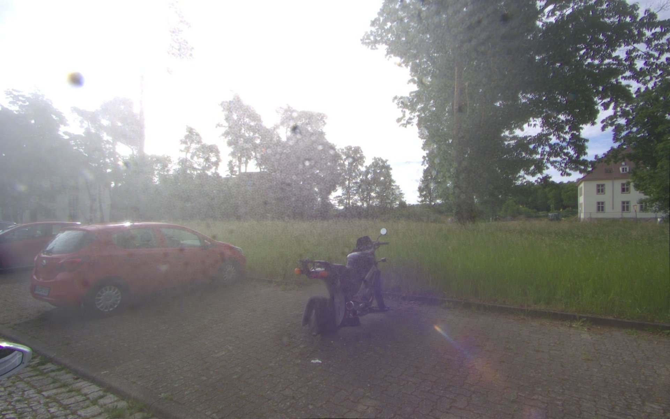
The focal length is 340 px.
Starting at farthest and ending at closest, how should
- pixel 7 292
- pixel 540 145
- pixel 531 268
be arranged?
pixel 540 145 → pixel 7 292 → pixel 531 268

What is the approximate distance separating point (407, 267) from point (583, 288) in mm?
2892

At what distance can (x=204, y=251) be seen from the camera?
713 cm

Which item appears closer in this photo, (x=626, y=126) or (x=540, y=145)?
(x=540, y=145)

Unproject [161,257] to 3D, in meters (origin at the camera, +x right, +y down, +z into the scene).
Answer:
(-3.22, 0.73, 6.34)

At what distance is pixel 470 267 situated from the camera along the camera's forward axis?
6.35 meters

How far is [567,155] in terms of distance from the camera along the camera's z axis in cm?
2339

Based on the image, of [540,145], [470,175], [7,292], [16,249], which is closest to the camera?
[7,292]

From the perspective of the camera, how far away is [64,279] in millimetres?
5231

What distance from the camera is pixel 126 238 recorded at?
6824 mm

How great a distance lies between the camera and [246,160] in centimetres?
5192

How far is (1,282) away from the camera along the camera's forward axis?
8.50 metres

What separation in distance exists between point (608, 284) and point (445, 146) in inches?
868

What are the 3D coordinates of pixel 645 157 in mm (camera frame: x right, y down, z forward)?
(35426, -6380, 39206)

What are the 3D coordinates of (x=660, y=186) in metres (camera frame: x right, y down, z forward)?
(34.10, -2.96, 35.92)

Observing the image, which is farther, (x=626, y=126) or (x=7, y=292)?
(x=626, y=126)

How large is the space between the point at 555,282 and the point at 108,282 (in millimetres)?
7446

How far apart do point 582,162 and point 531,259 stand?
2102cm

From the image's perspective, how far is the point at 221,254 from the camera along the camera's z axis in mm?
7499

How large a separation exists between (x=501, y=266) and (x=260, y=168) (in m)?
67.0

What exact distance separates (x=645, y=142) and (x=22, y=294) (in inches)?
2001

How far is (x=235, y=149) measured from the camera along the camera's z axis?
54968mm
